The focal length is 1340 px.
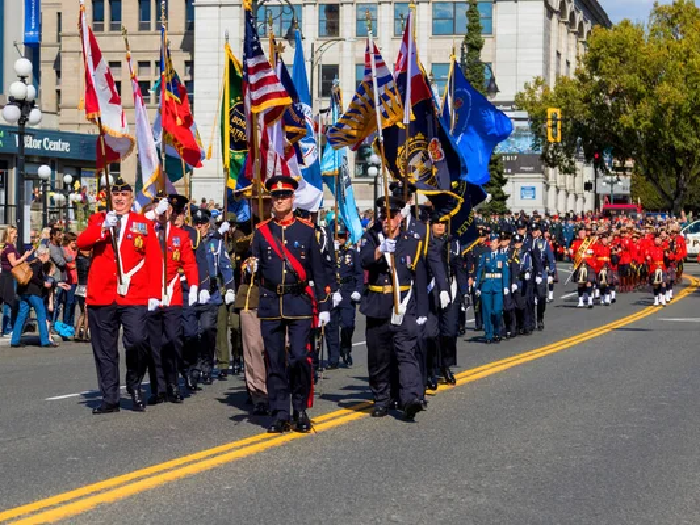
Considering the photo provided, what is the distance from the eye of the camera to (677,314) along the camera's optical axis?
27754mm

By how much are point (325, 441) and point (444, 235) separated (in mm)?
5564

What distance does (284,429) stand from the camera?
34.2 ft

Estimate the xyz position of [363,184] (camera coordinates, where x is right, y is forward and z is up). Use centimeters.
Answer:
(71, 7206, 422)

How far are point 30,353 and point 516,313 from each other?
7.91m

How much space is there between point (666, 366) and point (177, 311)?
6.64 meters

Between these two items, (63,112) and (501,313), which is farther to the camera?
(63,112)

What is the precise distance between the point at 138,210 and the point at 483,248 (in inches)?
362

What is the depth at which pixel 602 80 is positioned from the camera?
5902 centimetres

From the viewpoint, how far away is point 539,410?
12.0m

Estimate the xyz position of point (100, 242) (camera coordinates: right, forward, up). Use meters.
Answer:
(-2.17, 11.65, 0.18)

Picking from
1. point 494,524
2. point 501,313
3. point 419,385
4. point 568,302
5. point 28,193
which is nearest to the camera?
point 494,524

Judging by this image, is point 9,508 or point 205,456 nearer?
point 9,508

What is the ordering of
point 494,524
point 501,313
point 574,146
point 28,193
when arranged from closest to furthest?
point 494,524
point 501,313
point 28,193
point 574,146

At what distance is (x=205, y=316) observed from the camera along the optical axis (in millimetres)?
13916

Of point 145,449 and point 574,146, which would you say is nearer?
point 145,449

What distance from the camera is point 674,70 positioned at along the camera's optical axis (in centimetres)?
5613

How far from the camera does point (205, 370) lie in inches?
563

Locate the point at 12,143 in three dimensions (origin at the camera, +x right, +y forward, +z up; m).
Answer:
(-12.89, 51.08, 4.54)

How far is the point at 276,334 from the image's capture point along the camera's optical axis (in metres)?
10.6

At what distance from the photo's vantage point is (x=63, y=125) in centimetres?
7241

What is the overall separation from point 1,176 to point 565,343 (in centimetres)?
3491

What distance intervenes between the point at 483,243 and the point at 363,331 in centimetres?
270
